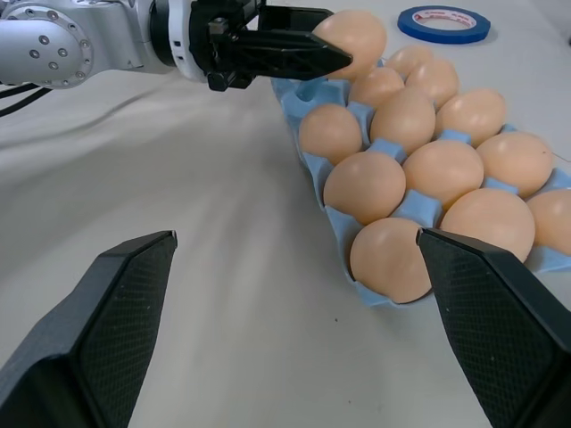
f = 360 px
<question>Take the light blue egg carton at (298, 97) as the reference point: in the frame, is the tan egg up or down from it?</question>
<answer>down</answer>
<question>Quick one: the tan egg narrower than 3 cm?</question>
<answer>no</answer>
